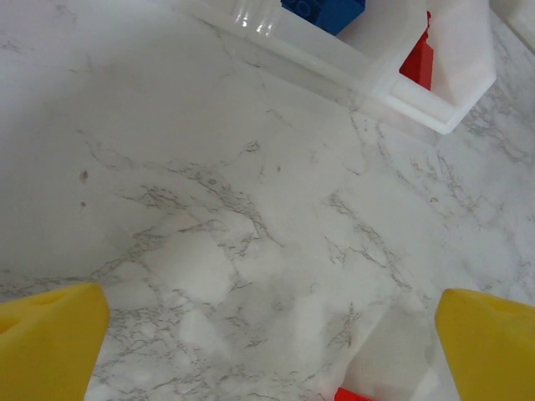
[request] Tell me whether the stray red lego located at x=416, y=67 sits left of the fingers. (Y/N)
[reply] N.
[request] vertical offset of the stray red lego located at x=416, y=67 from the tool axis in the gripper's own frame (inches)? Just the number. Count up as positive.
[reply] +1.1
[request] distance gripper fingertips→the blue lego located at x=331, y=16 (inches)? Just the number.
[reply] 11.0
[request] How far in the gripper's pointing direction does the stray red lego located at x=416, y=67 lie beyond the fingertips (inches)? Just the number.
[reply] 11.2
